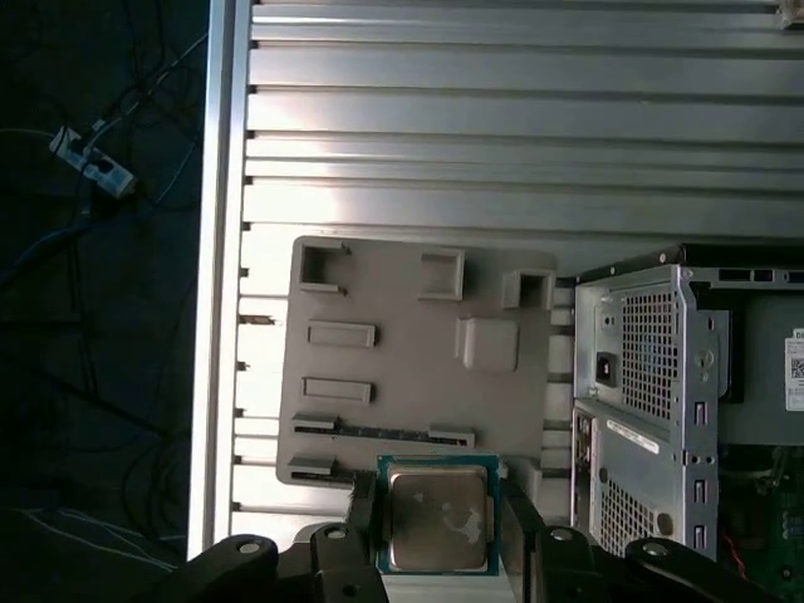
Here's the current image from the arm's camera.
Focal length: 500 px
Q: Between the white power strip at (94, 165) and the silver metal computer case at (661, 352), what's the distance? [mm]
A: 1387
